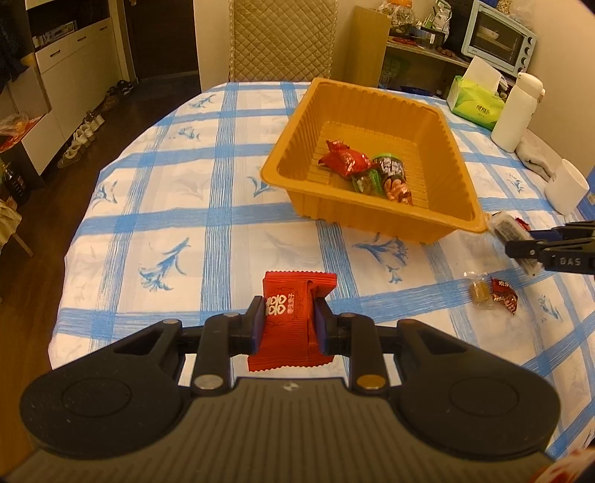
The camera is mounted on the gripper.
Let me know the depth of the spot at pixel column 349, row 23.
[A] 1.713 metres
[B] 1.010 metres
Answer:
B
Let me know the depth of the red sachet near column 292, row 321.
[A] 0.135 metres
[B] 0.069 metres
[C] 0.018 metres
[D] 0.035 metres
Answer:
A
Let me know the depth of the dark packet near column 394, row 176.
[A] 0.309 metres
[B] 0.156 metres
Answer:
A
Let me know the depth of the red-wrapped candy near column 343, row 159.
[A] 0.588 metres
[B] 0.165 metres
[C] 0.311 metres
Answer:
C
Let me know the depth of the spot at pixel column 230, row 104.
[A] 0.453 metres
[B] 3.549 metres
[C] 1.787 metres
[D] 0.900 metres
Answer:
A
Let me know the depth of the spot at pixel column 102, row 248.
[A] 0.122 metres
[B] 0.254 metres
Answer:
B
